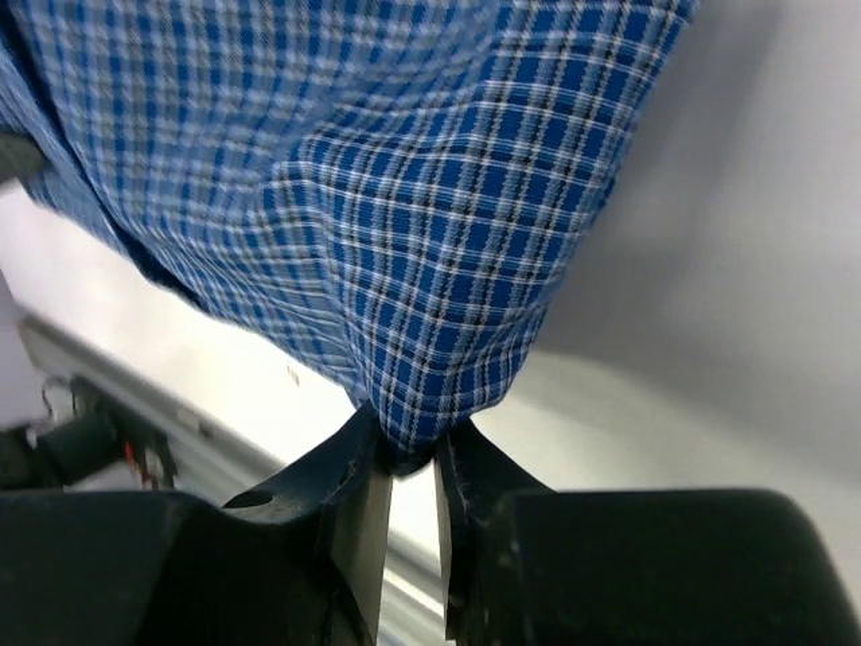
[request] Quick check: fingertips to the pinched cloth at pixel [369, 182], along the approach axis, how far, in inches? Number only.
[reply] 0.4
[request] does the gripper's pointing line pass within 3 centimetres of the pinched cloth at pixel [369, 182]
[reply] No.
